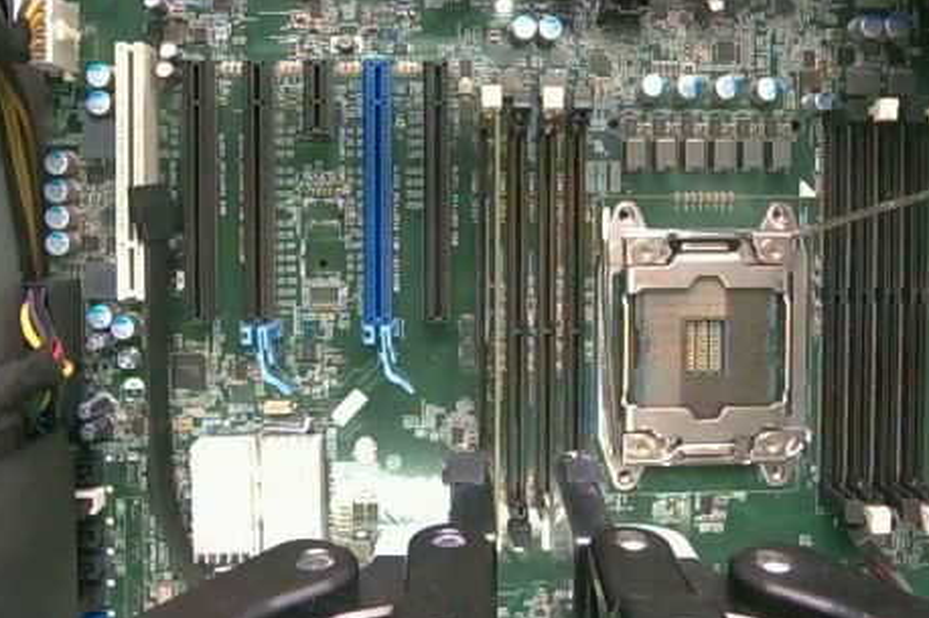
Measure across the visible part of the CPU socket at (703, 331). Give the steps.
Actual size: about 8.3 cm
Edge pixels: (703, 232), (703, 465)
Size in the image = 465 - 232 = 233 px
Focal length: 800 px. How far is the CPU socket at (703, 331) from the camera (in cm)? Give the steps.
Distance = focal length * actual size / size in the image = 800 * 8.3 / 233 = 28.5 cm
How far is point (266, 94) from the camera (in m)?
0.276
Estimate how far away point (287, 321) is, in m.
0.281
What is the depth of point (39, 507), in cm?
23.3
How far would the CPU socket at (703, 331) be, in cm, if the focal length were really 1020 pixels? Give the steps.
Distance = focal length * actual size / size in the image = 1020 * 8.3 / 233 = 36.3 cm
